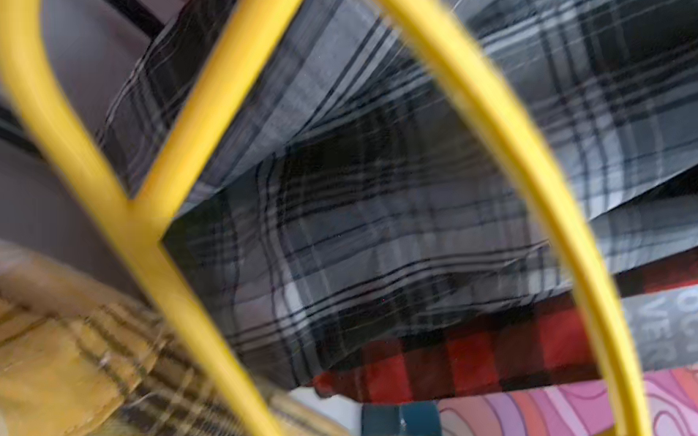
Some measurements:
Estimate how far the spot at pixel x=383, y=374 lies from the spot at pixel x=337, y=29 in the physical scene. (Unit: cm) 26.5 centimeters
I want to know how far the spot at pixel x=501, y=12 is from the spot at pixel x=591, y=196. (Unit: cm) 9.6 centimeters
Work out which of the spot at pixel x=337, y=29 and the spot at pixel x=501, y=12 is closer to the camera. the spot at pixel x=337, y=29
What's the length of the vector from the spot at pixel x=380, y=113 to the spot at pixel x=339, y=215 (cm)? 6.2 centimeters
